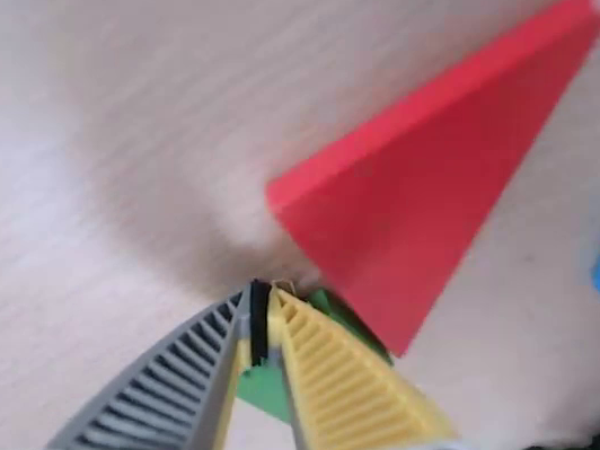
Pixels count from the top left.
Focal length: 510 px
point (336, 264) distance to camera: 0.11 m.
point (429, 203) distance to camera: 0.10 m.
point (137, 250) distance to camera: 0.09 m.
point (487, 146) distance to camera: 0.10 m.
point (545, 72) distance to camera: 0.09 m.
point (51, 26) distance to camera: 0.07 m.
